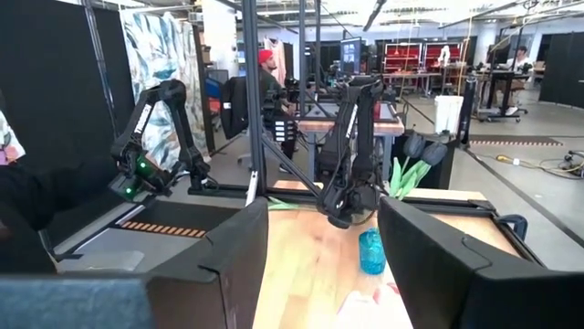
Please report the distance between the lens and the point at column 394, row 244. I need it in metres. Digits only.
0.091

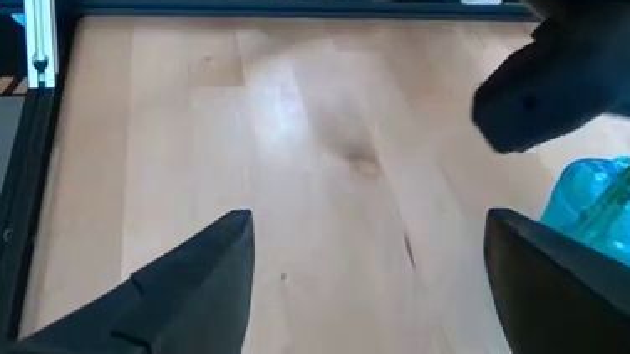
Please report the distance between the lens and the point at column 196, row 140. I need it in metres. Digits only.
0.408

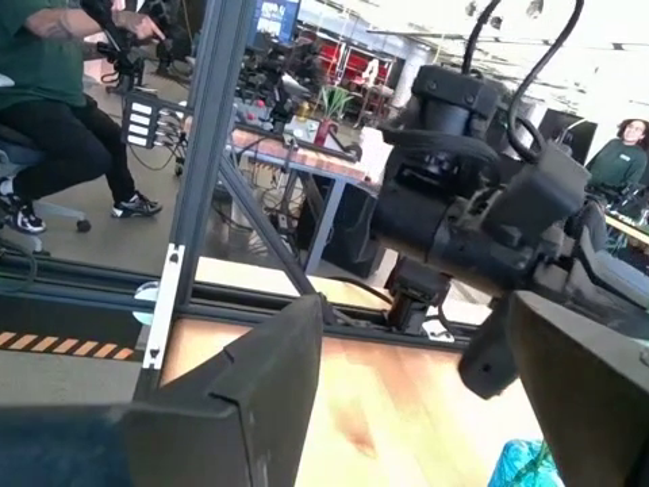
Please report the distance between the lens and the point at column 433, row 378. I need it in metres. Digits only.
0.644

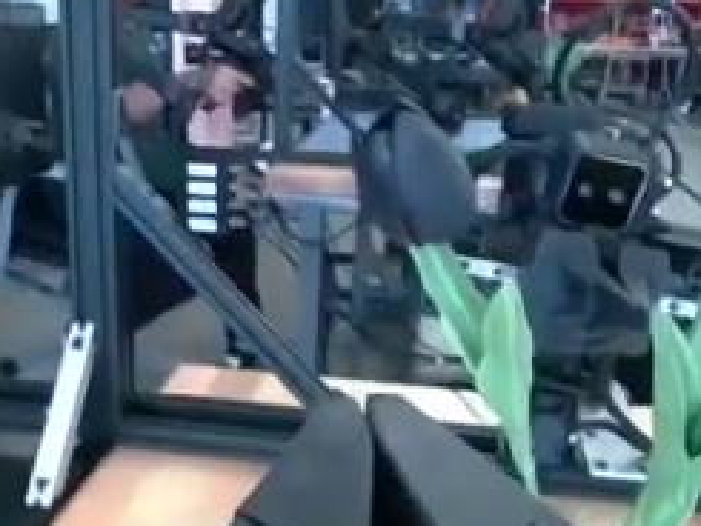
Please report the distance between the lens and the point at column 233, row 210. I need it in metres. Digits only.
2.102

